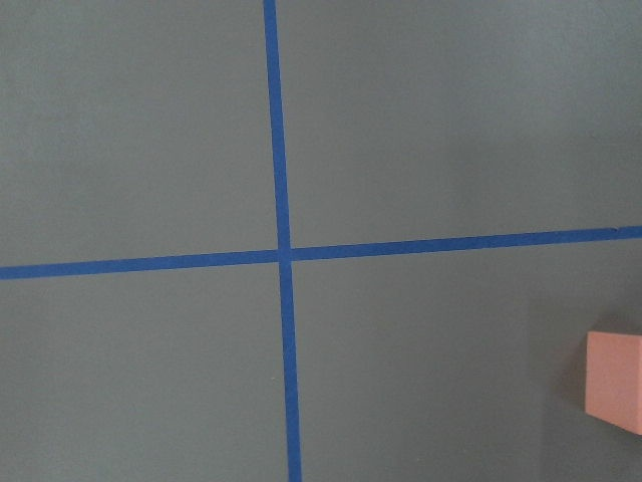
camera-to-point column 38, row 390 distance (m): 0.36
point column 550, row 229 depth estimate (m): 0.38
point column 475, row 388 camera distance (m): 0.36
direct distance point column 38, row 390–point column 475, row 388 (m): 0.34
